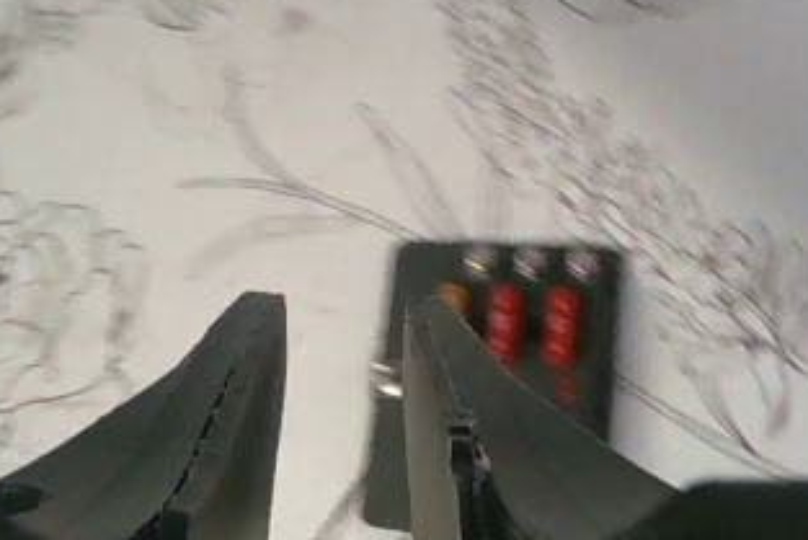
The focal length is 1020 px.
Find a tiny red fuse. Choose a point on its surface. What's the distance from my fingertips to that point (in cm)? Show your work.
Where the fingertips would meet: pixel (318, 317), depth: about 14.9 cm
Tiny red fuse: pixel (564, 303), depth: about 26.8 cm
Ahead = object depth - fingertip depth = 26.8 - 14.9 = 11.9 cm
Right of the fingertips: about 6.0 cm
Down from the fingertips: about 1.1 cm
Straight-line distance = sqrt(ahead^2 + right^2 + down^2) = sqrt(11.9^2 + 6.0^2 + 1.1^2) = 13.4 cm
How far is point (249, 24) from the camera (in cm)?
37.6
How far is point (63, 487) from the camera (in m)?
0.077
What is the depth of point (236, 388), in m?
0.102
